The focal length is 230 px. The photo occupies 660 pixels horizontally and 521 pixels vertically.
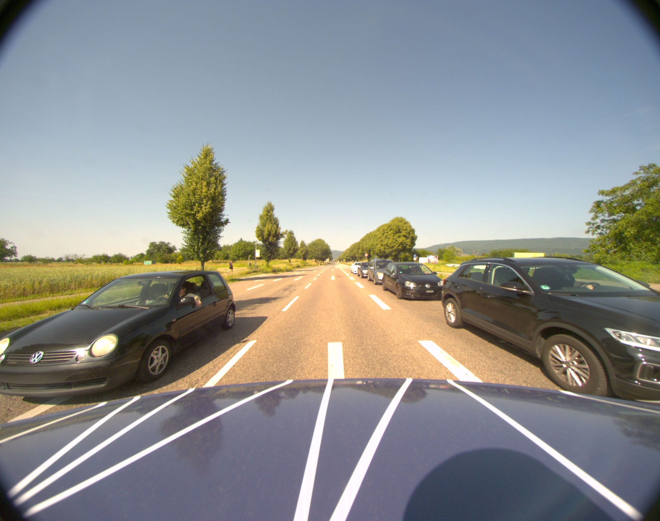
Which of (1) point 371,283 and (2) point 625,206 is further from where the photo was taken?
(2) point 625,206

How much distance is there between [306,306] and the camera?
8716 millimetres

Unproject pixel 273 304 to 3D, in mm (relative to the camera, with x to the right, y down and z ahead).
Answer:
(-2369, 1679, 9430)

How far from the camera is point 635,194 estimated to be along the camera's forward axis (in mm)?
21879

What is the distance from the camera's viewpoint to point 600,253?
74.4ft

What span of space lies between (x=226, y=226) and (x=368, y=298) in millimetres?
15893

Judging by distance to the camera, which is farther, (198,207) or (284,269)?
(284,269)

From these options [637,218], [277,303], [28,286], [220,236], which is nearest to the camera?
[277,303]

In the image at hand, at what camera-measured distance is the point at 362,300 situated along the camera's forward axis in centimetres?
957

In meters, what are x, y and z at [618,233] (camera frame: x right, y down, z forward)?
(26.59, -2.72, 21.49)

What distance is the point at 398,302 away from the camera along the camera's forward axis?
353 inches

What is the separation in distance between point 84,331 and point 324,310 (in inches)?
226

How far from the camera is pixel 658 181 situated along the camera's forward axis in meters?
19.3

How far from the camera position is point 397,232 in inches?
3058

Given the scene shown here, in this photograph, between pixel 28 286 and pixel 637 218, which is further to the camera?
pixel 637 218

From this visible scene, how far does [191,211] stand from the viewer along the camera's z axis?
712 inches

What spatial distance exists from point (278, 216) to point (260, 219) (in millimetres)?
3029

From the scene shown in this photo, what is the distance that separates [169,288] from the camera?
3790 millimetres

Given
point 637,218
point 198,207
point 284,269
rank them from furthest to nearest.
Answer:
point 284,269
point 637,218
point 198,207

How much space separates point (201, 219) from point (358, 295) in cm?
1341

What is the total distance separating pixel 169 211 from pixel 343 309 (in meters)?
16.9

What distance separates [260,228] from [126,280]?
21.2m

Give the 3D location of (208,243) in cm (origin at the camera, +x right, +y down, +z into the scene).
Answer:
(-979, -153, 1846)
